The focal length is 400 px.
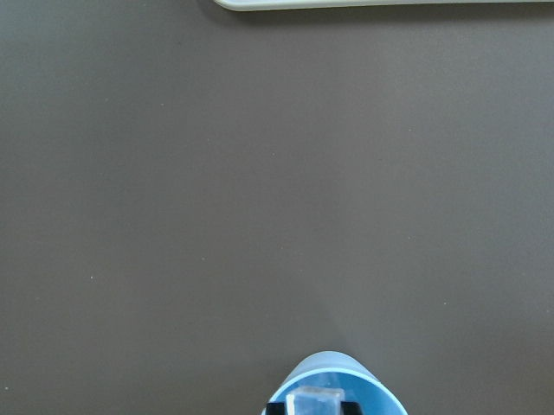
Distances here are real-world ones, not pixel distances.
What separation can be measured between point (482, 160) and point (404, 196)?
0.058 meters

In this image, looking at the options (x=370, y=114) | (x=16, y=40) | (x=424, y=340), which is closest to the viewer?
(x=424, y=340)

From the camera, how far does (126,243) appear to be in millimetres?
292

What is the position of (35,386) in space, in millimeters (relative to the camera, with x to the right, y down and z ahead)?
(-174, 129, 286)

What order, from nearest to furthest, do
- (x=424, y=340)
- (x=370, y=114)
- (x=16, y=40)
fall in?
1. (x=424, y=340)
2. (x=370, y=114)
3. (x=16, y=40)

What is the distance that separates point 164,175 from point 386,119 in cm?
16.6

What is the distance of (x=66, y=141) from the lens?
1.005 feet

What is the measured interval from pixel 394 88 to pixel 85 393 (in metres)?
0.308

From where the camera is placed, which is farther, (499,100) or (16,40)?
(16,40)

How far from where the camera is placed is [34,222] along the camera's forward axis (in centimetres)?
30.1

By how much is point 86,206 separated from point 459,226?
0.267m

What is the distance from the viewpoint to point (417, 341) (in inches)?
10.41

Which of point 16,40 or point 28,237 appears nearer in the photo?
point 28,237

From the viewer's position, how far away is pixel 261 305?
277 mm

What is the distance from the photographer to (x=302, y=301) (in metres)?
0.275

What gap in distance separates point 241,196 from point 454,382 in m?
0.189

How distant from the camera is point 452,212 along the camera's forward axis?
27.2cm

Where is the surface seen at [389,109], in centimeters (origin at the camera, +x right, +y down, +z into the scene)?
(7.9, -6.9, 28.5)

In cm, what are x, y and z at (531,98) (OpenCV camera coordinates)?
(17.5, -7.5, 27.6)

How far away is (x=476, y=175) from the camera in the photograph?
27.3cm

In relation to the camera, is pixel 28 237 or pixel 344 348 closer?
pixel 344 348

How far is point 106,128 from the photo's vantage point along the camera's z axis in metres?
0.304

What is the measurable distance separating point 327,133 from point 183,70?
12.0 centimetres
